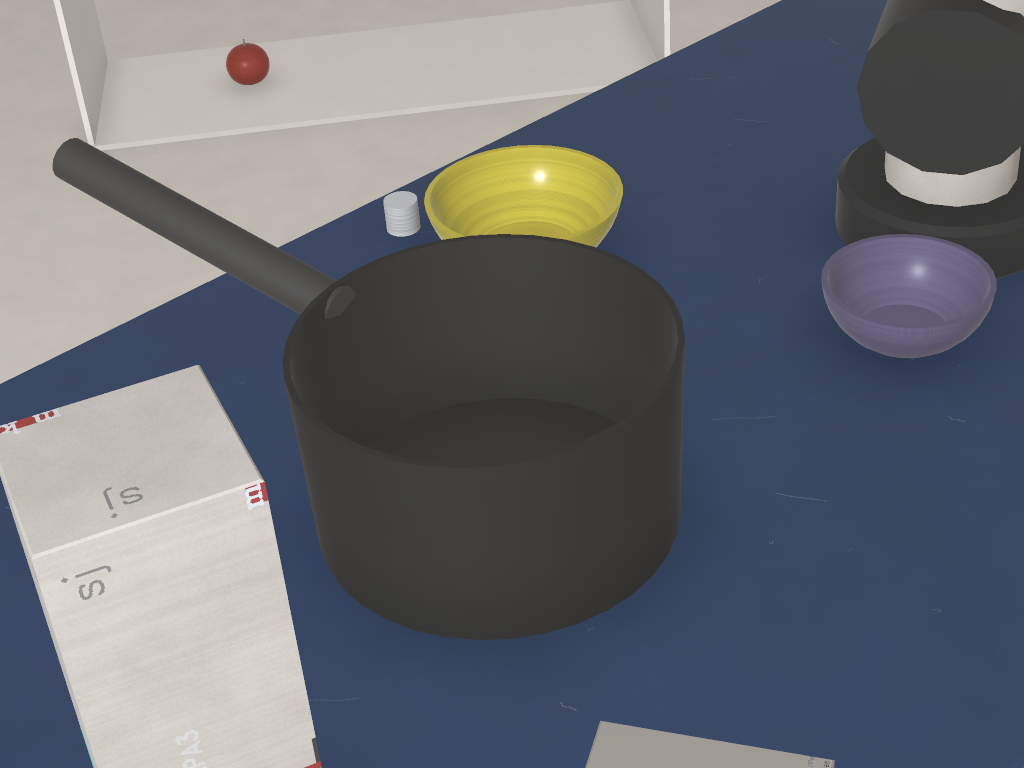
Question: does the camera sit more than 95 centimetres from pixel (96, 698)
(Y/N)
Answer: N

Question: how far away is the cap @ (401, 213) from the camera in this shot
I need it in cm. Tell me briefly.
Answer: The camera is 96.4 centimetres from the cap @ (401, 213).

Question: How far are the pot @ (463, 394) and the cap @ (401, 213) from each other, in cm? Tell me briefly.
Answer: It comes to 17.0 centimetres.

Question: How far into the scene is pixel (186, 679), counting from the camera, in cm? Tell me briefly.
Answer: I'd say 52.0 centimetres.

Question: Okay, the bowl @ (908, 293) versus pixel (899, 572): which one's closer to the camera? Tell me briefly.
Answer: The closer one is pixel (899, 572).

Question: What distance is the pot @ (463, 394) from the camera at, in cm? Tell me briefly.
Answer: Its depth is about 83.3 centimetres.

